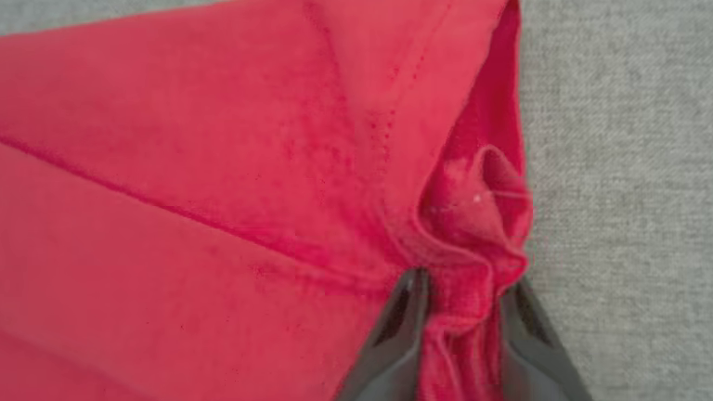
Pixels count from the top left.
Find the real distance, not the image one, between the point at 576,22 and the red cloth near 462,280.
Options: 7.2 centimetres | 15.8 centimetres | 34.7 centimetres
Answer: 7.2 centimetres
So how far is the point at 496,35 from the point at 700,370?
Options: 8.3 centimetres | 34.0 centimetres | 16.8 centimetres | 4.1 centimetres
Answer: 8.3 centimetres
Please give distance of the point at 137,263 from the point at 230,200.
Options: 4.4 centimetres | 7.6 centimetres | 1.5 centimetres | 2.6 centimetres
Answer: 2.6 centimetres
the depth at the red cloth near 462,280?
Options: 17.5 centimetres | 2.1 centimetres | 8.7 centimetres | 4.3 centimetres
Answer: 8.7 centimetres
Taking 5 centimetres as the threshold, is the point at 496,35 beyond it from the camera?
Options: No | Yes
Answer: Yes
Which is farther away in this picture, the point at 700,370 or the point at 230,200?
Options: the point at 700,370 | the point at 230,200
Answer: the point at 230,200
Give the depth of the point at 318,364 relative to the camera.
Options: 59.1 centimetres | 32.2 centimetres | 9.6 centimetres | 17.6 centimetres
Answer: 9.6 centimetres
